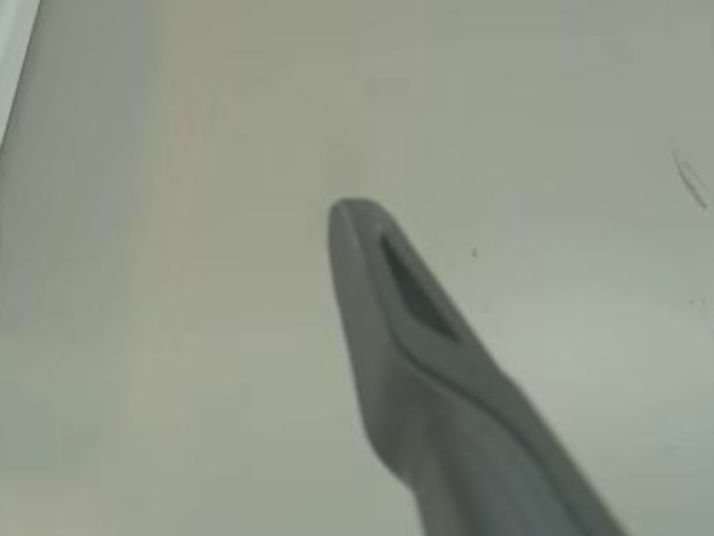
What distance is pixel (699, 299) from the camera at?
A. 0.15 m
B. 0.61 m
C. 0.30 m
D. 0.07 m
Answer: B
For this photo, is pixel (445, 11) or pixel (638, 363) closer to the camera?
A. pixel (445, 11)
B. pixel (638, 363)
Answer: B
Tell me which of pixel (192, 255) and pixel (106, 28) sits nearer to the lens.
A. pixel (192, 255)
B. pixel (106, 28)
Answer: A
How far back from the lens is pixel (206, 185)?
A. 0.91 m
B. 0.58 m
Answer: B
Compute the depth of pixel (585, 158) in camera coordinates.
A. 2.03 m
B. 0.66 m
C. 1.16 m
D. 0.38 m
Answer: B
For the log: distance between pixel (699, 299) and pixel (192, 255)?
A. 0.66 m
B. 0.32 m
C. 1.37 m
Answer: B
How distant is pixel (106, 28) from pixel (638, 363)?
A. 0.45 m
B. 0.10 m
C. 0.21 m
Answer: A
